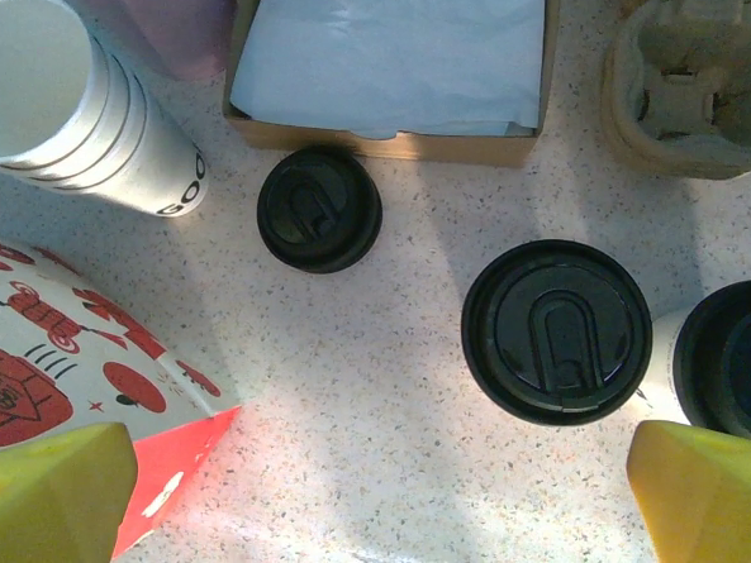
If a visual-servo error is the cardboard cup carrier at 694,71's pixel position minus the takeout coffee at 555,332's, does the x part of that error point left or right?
right
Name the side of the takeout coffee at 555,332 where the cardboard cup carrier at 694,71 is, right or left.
right
